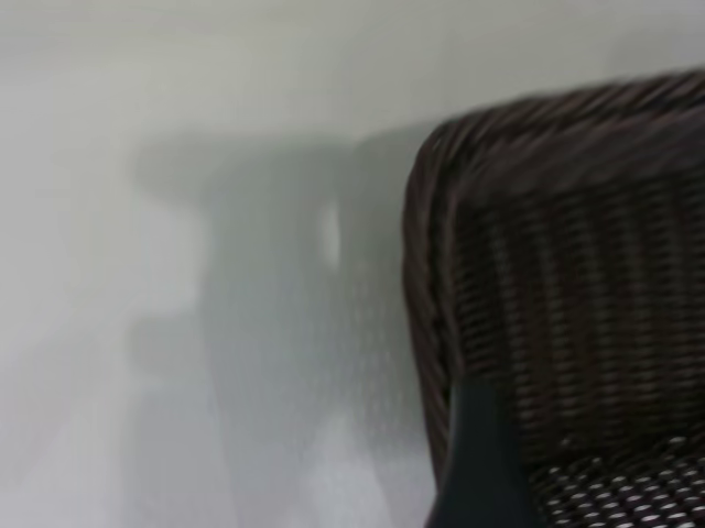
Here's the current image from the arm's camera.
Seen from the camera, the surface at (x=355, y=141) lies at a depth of 31.5 centimeters.
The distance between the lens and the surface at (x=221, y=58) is 30.2 centimeters.
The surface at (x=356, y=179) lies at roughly 31.6 centimeters from the camera.
